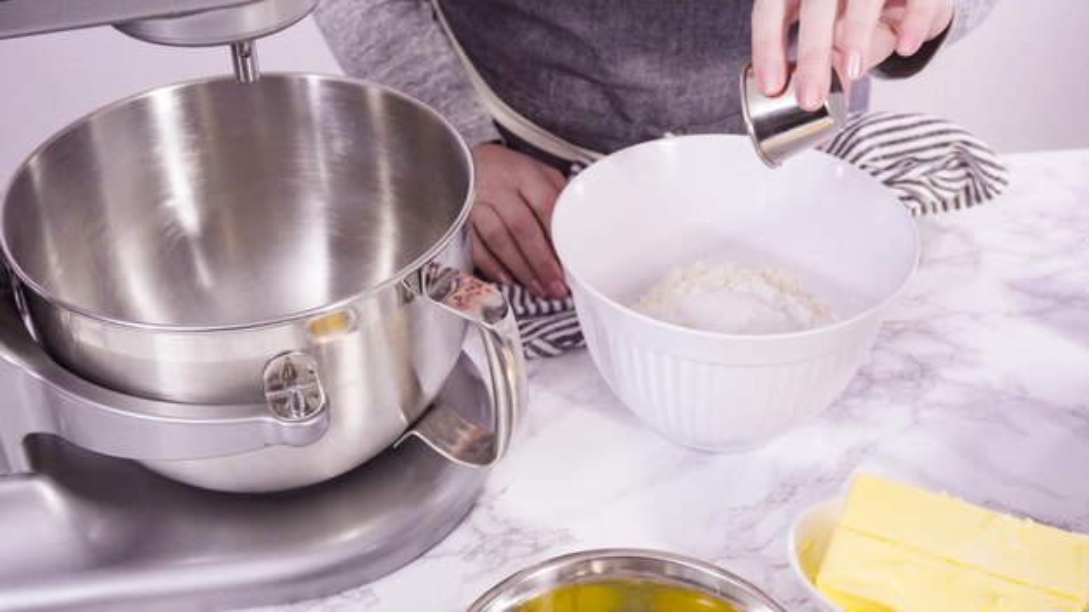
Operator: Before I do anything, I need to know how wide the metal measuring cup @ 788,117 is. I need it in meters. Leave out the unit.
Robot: 0.061
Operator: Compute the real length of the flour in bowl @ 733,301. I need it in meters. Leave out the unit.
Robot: 0.116
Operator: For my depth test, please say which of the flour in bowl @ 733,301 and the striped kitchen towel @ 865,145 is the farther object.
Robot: striped kitchen towel
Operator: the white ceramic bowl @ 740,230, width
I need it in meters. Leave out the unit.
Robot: 0.221
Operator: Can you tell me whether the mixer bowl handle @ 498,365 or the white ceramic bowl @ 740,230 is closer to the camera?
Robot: mixer bowl handle
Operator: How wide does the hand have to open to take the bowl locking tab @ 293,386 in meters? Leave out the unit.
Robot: 0.031
